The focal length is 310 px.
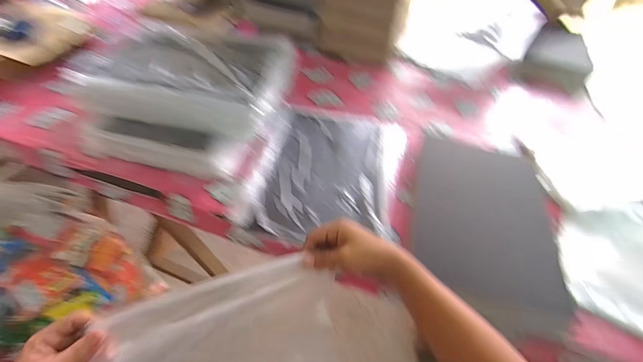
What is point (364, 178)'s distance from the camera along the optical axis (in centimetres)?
67.5

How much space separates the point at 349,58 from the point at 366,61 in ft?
0.195

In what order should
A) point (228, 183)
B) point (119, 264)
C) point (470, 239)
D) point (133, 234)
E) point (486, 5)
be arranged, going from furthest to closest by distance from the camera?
point (133, 234), point (486, 5), point (119, 264), point (470, 239), point (228, 183)

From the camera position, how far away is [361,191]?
648 mm

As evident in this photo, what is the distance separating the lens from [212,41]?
742 millimetres

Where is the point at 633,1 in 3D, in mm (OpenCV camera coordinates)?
(1541, -883, 1513)

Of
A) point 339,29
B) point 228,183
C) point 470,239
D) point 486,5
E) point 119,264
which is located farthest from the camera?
point 486,5

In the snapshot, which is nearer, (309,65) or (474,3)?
(309,65)

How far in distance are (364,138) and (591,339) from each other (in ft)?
1.884

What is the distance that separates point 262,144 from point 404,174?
327 mm

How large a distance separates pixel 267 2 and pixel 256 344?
105.7 cm

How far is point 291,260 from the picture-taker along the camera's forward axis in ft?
1.282

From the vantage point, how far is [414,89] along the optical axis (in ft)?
3.198

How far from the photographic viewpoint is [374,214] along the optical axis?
59.5 centimetres

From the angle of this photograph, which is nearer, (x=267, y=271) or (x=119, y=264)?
(x=267, y=271)

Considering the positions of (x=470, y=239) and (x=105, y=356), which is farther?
(x=470, y=239)

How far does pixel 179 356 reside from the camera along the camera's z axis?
38.2 centimetres

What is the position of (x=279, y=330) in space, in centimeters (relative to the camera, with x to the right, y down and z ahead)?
(-5.3, 19.2, 40.3)

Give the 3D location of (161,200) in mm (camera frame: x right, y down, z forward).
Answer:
(-325, 39, 645)

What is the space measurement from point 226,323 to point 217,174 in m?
0.348

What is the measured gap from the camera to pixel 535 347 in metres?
0.587

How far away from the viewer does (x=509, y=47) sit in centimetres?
97.0

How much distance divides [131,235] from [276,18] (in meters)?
1.124
